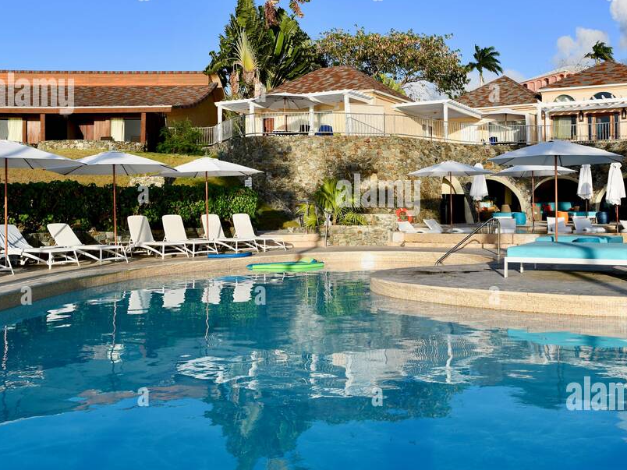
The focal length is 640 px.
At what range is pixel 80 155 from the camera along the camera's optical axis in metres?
31.0

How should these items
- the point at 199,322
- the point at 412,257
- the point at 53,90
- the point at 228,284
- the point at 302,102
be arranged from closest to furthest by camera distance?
the point at 199,322
the point at 228,284
the point at 412,257
the point at 302,102
the point at 53,90

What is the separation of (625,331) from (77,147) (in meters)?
29.9

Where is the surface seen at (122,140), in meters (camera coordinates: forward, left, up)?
(35.91, 10.22, 5.09)

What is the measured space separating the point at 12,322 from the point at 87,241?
8.34 meters

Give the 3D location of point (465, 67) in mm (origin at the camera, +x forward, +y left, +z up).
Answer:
(52381, -12656, 13915)

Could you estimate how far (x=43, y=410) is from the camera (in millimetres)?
5806

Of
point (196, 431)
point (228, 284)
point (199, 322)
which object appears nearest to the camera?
point (196, 431)

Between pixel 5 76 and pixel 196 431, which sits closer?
pixel 196 431

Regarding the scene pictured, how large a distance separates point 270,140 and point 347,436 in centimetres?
2358

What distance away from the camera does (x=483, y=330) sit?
8230 millimetres

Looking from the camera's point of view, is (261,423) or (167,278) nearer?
(261,423)

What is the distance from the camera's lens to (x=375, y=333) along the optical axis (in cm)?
840

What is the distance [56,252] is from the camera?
14924 millimetres

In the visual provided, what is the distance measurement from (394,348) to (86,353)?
3.61 metres

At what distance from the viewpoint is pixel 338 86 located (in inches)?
1219

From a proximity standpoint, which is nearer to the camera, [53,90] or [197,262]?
[197,262]

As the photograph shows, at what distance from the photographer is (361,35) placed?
4805 centimetres

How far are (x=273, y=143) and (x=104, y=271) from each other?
15.1 m

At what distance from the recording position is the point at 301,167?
2749 cm

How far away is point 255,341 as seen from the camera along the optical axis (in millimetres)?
8256

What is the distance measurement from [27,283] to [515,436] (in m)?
9.31

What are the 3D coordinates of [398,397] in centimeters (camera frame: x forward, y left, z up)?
(578, -77, -147)
